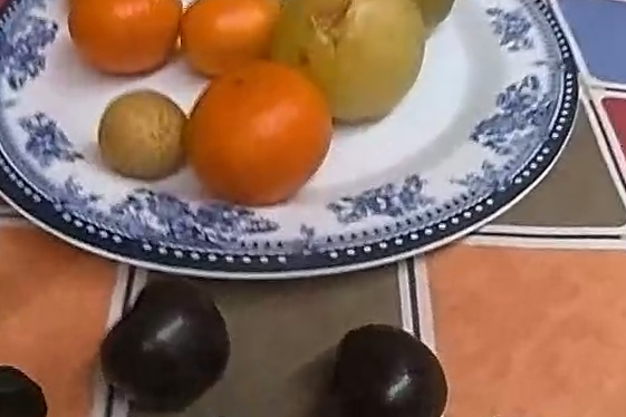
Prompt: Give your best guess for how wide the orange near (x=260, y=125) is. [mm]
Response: Somewhere near 40mm.

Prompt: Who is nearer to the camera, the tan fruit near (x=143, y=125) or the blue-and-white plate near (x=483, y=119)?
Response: The tan fruit is closer to the camera.

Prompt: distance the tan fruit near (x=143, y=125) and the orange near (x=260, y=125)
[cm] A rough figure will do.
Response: About 4cm, straight-line.

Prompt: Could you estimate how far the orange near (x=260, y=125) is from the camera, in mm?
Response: I'd estimate 174mm.

